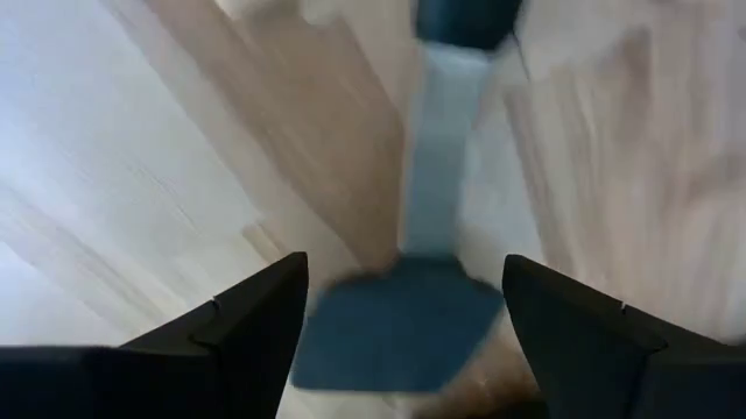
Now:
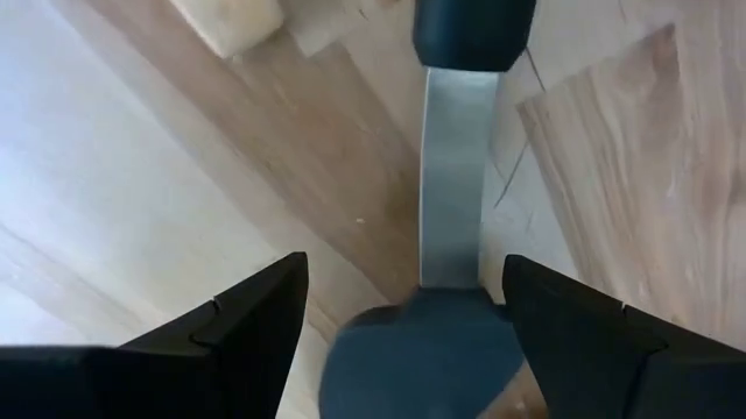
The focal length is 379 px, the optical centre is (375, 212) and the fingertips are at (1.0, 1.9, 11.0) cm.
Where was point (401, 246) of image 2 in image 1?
[381, 213]
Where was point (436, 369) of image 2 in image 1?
[407, 330]
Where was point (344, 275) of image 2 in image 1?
[326, 242]
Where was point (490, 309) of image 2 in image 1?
[465, 279]
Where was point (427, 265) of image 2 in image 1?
[408, 238]
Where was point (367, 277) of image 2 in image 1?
[345, 244]
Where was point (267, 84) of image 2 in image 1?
[268, 48]
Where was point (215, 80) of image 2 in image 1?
[217, 39]
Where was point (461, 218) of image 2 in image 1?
[443, 194]
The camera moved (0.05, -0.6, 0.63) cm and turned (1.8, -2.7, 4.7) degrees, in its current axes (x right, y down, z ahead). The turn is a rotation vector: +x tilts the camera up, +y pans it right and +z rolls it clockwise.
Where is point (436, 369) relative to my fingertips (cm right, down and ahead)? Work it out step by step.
Match in image 1: (407, 330)
Lens distortion: small
With the camera's turn undone = (407, 330) rotated by (-1.8, 2.7, -4.7) degrees = (436, 340)
Parallax in y = 340 - 369 = -29 px
Pixels from centre = 340 - 212 = 128 px
Depth = (focal length * move down - pixels from centre * move ahead) / parallax = (379 * (-0.6) - 128 * 0.63) / (-29) = (-227.4 - 80.64) / (-29) = -308.04 / (-29) = 10.6 cm
Right of the camera = (x - centre x) * depth / focal length = (436 - 375) * 10.6 / 379 = 1.7 cm
Down from the camera = (y - centre y) * depth / focal length = (369 - 212) * 10.6 / 379 = 4.4 cm
From the fingertips = (right, down, depth) - fingertips = (1.7, 4.4, 10.6) - (1.0, 1.9, 11.0) = (0.7, 2.5, -0.4) cm
Is that point where the fingertips would close? no
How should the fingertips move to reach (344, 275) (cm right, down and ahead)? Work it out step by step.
Match in image 1: (326, 242)
Lens distortion: small
With the camera's turn undone = (326, 242) rotated by (-1.8, 2.7, -4.7) degrees = (347, 257)
Parallax in y = 257 - 275 = -18 px
Pixels from centre = 257 - 212 = 45 px
Depth = (focal length * move down - pixels from centre * move ahead) / parallax = (379 * (-0.6) - 45 * 0.63) / (-18) = (-227.4 - 28.35) / (-18) = -255.75 / (-18) = 14.2 cm
Right of the camera = (x - centre x) * depth / focal length = (344 - 375) * 14.2 / 379 = -1.2 cm
Down from the camera = (y - centre y) * depth / focal length = (275 - 212) * 14.2 / 379 = 2.4 cm
From the fingertips = (right, down, depth) - fingertips = (-1.2, 2.4, 14.2) - (1.0, 1.9, 11.0) = (-2.2, 0.5, 3.2) cm
Is that point where the fingertips would close? no
